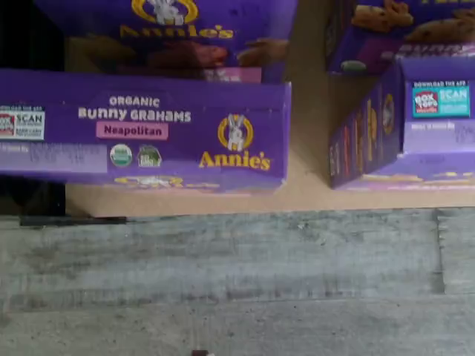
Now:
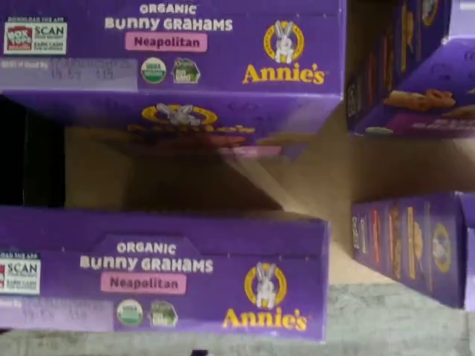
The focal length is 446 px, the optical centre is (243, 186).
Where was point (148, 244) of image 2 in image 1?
[136, 98]
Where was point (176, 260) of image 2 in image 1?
[159, 112]
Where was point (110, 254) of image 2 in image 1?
[104, 106]
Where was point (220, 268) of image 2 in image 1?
[196, 119]
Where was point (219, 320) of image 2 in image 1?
[196, 161]
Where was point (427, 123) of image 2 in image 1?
[394, 52]
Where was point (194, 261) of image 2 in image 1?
[175, 112]
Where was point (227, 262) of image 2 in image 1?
[203, 114]
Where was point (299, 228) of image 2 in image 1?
[264, 86]
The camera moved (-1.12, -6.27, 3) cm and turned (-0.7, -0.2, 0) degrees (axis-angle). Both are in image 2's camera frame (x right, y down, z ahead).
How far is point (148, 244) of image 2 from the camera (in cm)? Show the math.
Match in image 1: (136, 98)
Lens distortion: small
Corrected for the turn = (136, 98) rotated by (0.7, 0.2, 0) degrees = (137, 92)
Disparity in y = 92 - 244 = -152 px
Pixels from centre = 92 - 186 = -94 px
Depth = (focal length * move down - pixels from centre * move ahead) / disparity = (446 * (-6.27) - (-94) * 3) / (-152) = (-2796.42 - (-282)) / (-152) = -2514.42 / (-152) = 16.5 cm
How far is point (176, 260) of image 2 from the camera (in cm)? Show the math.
Match in image 1: (159, 112)
Lens distortion: small
Corrected for the turn = (159, 112) rotated by (0.7, 0.2, 0) degrees = (160, 106)
Disparity in y = 106 - 260 = -154 px
Pixels from centre = 106 - 186 = -80 px
Depth = (focal length * move down - pixels from centre * move ahead) / disparity = (446 * (-6.27) - (-80) * 3) / (-154) = (-2796.42 - (-240)) / (-154) = -2556.42 / (-154) = 16.6 cm
